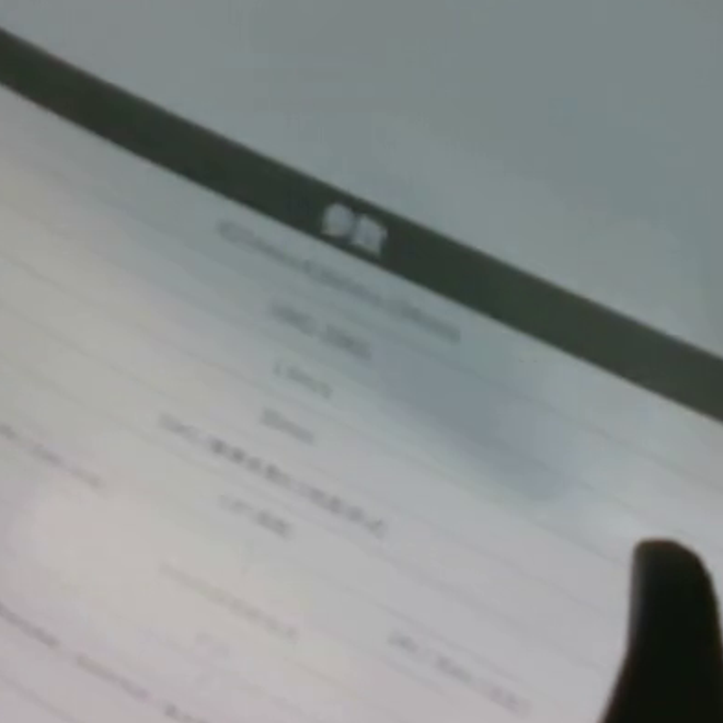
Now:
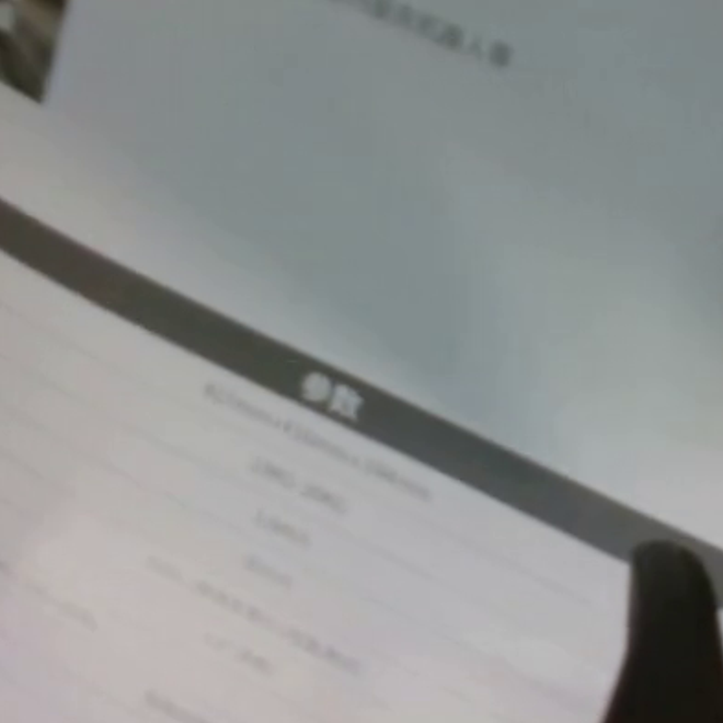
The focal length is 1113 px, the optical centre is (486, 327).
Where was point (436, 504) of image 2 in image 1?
[464, 345]
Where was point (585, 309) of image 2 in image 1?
[629, 115]
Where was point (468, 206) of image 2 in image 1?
[499, 5]
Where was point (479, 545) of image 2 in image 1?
[510, 388]
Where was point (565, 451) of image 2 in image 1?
[605, 278]
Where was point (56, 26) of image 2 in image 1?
out of view
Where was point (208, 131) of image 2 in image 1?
out of view
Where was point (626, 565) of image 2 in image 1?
[671, 404]
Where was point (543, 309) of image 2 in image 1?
[582, 118]
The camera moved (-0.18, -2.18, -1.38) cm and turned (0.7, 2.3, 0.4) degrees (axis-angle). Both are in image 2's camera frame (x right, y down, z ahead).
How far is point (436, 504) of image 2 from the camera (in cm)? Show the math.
Match in image 1: (464, 345)
Lens distortion: small
Without the rotation = (464, 345) rotated by (-0.7, -2.3, -0.4) degrees = (419, 359)
Disparity in y = 359 − 504 = -145 px
Pixels from centre = 359 − 327 = 32 px
Depth = (focal length × move down − pixels from centre × move ahead) / disparity = (1113 × (-2.18) − 32 × (-1.38)) / (-145) = (-2426.34 − (-44.16)) / (-145) = -2382.18 / (-145) = 16.4 cm
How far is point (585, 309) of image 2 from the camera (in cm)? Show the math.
Match in image 1: (629, 115)
Lens distortion: small
Without the rotation = (629, 115) rotated by (-0.7, -2.3, -0.4) degrees = (582, 129)
Disparity in y = 129 − 309 = -180 px
Pixels from centre = 129 − 327 = -198 px
Depth = (focal length × move down − pixels from centre × move ahead) / disparity = (1113 × (-2.18) − (-198) × (-1.38)) / (-180) = (-2426.34 − 273.24) / (-180) = -2699.58 / (-180) = 15.0 cm
